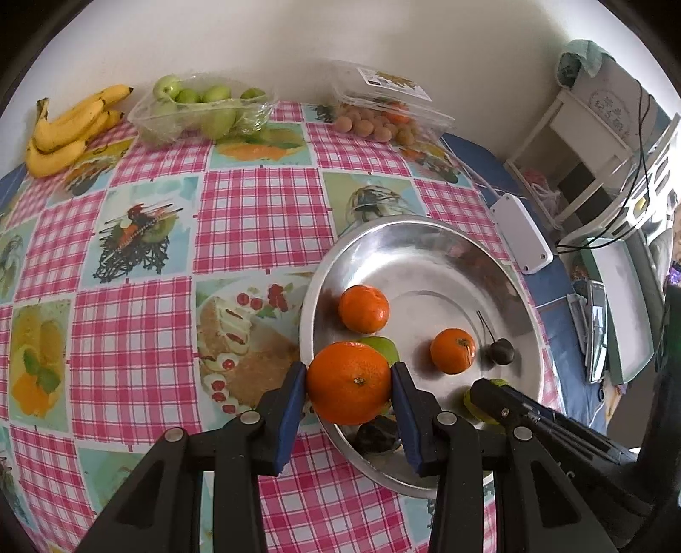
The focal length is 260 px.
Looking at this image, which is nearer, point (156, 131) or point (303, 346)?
point (303, 346)

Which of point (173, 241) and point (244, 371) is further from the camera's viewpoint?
point (173, 241)

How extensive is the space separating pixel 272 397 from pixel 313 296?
0.084m

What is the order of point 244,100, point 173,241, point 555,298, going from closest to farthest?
point 173,241 → point 244,100 → point 555,298

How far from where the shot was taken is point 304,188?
240mm

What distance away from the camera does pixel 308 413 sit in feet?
0.525

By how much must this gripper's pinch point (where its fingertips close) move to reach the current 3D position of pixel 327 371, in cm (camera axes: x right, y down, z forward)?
(-0.7, -0.5, -2.6)

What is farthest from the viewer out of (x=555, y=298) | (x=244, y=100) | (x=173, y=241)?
(x=555, y=298)

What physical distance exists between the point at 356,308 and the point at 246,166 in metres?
0.189

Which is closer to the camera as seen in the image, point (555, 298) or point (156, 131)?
point (156, 131)

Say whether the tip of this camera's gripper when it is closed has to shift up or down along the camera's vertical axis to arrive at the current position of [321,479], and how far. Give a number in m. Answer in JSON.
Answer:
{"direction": "down", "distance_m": 0.083}

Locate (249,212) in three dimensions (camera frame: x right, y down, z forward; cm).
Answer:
(-8.4, -7.7, 21.1)

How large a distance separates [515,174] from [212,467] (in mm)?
704

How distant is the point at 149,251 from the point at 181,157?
12.6 centimetres

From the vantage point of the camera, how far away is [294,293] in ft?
0.633

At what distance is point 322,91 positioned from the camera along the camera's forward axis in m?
0.319

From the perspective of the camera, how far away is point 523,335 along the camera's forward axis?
0.713 ft

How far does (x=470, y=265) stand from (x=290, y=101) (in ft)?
1.188

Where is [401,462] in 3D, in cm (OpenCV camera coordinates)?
(3.9, 11.1, 15.1)

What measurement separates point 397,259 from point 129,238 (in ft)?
0.806

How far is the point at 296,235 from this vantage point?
216 millimetres

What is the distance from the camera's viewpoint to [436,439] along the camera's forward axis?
6.5cm

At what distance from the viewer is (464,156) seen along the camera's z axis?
0.399m

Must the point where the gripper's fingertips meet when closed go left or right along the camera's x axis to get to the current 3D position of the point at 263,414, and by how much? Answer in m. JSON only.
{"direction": "left", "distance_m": 0.026}

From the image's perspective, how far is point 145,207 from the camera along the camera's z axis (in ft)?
0.600

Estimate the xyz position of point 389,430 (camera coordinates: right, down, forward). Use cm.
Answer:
(2.5, 7.4, 13.3)

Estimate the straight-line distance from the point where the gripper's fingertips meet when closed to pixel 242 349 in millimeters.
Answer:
78
